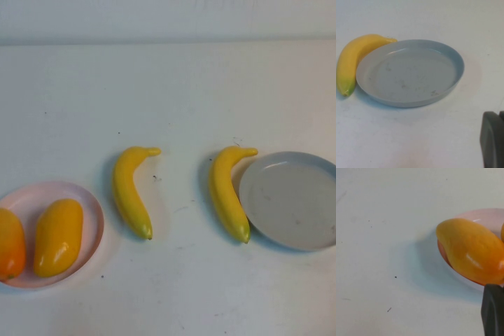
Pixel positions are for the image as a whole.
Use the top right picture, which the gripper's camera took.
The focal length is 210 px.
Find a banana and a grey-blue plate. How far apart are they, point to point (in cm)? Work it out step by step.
Banana: at (352, 59), depth ≈ 36.9 cm
Grey-blue plate: at (411, 72), depth ≈ 37.4 cm
Gap across the image ≈ 10.6 cm
Depth gap = 37.4 − 36.9 = 0.5 cm
Total distance = √(gap across the image² + depth gap²) = √(10.6² + 0.5²) = 10.6 cm
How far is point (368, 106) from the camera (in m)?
0.32
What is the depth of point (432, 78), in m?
0.36
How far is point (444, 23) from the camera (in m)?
0.53
